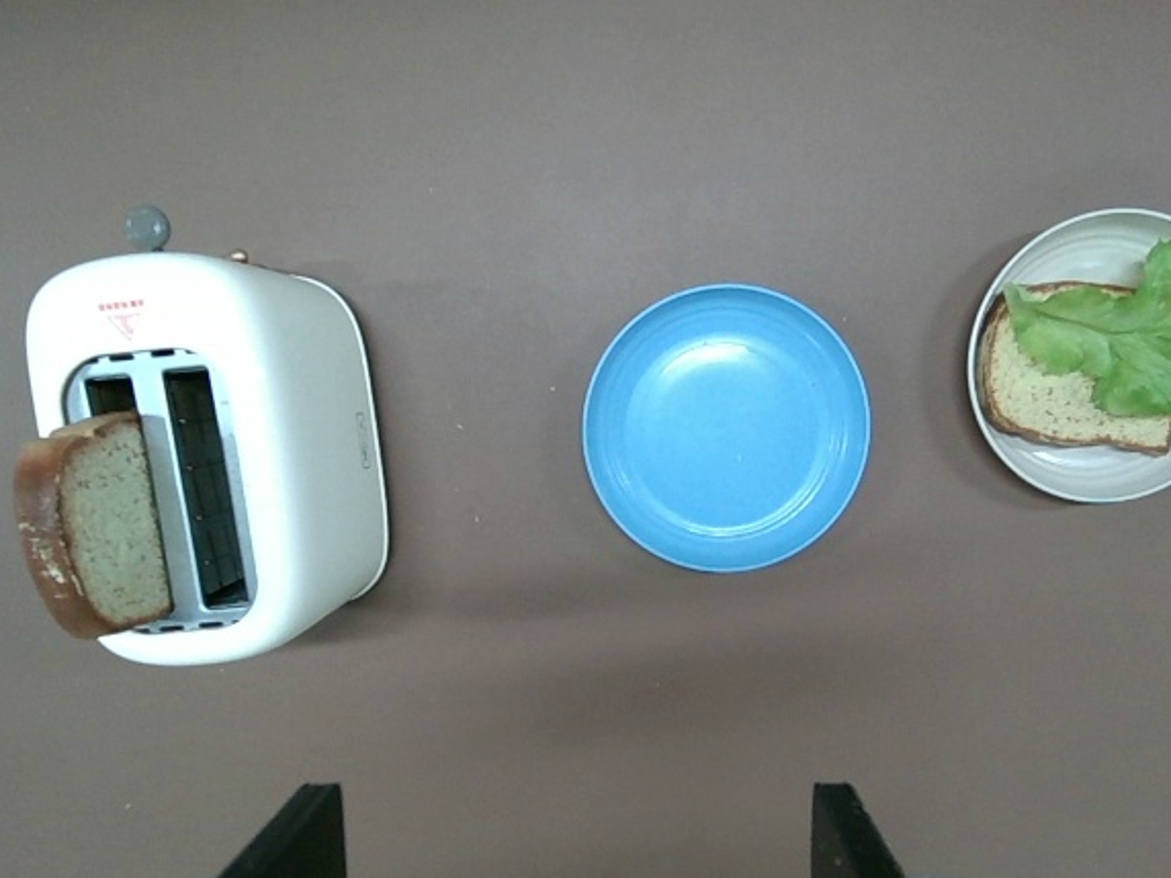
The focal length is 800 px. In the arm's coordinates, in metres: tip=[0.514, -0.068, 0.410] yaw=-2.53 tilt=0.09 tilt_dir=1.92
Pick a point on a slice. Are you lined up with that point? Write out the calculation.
Slice: pixel (99, 522)
Where the gripper would land: (630, 486)
Offset right in the picture: about -0.250 m
Offset up in the picture: about 0.018 m, ignoring height (the point only appears below the landing spot because of the viewpoint)
Picture right, in the arm's axes = (cos(yaw), sin(yaw)) = (cos(-2.53), sin(-2.53)) = (-0.819, -0.574)
Picture up, in the arm's axes = (-sin(yaw), cos(yaw)) = (0.574, -0.819)
Move = offset right * picture right + offset up * picture up = -0.250 * (-0.819, -0.574) + 0.018 * (0.574, -0.819) = (0.215, 0.129) m
Target = tip + move = (0.514, -0.068) + (0.215, 0.129) = (0.729, 0.061) m
Length of the move = sqrt(0.215^2 + 0.129^2) = 0.251 m
Lined up (within 0.02 m)? 0.251 >= 0.02, so no
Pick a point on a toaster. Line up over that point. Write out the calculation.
Toaster: pixel (299, 410)
Where the gripper would land: (630, 486)
Offset right in the picture: about -0.180 m
Offset up in the picture: about 0.065 m
Picture right, in the arm's axes = (cos(yaw), sin(yaw)) = (cos(-2.53), sin(-2.53)) = (-0.819, -0.574)
Picture up, in the arm's axes = (-sin(yaw), cos(yaw)) = (0.574, -0.819)
Move = offset right * picture right + offset up * picture up = -0.180 * (-0.819, -0.574) + 0.065 * (0.574, -0.819) = (0.185, 0.050) m
Target = tip + move = (0.514, -0.068) + (0.185, 0.050) = (0.699, -0.018) m
Length of the move = sqrt(0.185^2 + 0.050^2) = 0.192 m
Lined up before the move (within 0.02 m)? 0.192 >= 0.02, so no
